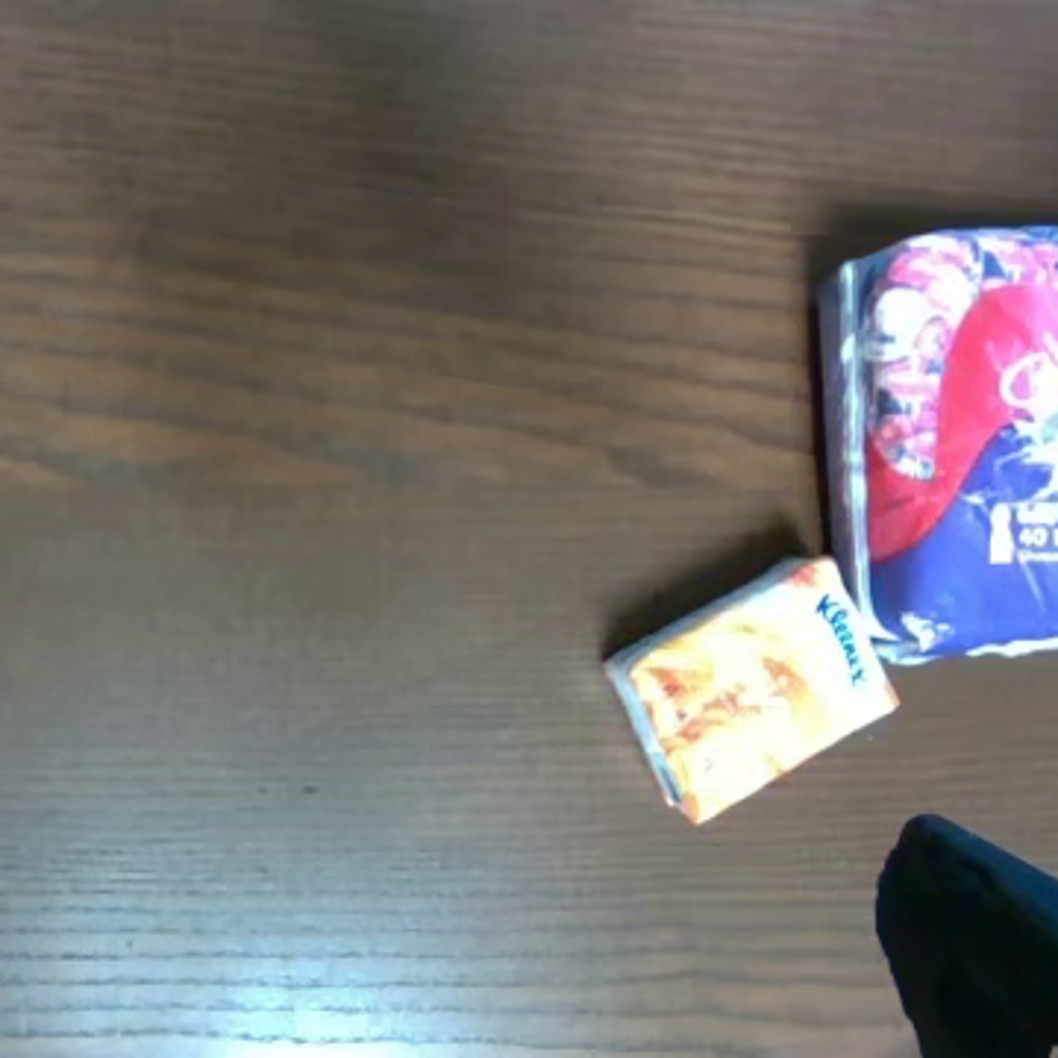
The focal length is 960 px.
The snack wrapper seen at (750, 686) — how wide is it in reality, in m?

0.074

